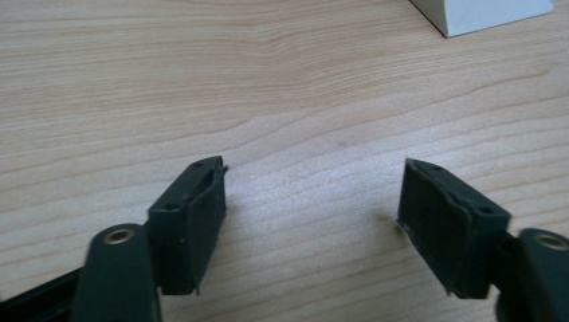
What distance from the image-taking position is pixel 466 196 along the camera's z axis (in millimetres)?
70

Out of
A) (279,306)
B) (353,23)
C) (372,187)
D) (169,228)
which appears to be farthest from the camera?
(353,23)

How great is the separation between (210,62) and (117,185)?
0.236ft

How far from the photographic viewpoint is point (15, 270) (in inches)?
3.74

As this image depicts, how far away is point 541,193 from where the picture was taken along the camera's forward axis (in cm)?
11.5

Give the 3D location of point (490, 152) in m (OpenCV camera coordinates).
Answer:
(0.088, -0.004, 0.124)

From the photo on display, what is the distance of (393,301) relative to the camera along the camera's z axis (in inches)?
3.75

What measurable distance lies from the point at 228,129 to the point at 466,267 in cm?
9.6

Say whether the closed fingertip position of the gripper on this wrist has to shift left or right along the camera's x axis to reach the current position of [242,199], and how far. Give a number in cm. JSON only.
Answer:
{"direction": "left", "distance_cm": 2.6}

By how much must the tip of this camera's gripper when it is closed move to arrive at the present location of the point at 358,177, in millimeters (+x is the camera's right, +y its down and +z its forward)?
(20, -1, 3)

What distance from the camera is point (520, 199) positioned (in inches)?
4.49

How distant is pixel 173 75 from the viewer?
0.138 meters

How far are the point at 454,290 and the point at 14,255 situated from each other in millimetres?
134

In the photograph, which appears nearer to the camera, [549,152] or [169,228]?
[169,228]

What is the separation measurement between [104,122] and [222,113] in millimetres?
50

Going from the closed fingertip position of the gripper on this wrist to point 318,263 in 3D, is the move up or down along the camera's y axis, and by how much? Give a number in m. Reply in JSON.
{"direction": "down", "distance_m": 0.028}

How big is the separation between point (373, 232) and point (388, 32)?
113mm

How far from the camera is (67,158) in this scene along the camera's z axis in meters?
0.115

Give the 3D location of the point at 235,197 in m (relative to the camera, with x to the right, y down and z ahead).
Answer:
(-0.019, 0.014, 0.110)

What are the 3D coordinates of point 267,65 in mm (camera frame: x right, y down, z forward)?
(-9, -48, 144)

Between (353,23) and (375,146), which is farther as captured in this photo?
(353,23)

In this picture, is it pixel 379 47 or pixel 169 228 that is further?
pixel 379 47

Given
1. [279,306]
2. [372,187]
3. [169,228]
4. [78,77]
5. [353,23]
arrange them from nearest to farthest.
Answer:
[169,228], [279,306], [372,187], [78,77], [353,23]

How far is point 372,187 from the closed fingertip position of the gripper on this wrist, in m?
0.025

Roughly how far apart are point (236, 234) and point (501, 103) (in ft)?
0.444

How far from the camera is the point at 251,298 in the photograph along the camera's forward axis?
0.309 feet

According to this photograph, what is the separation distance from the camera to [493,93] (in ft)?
0.460
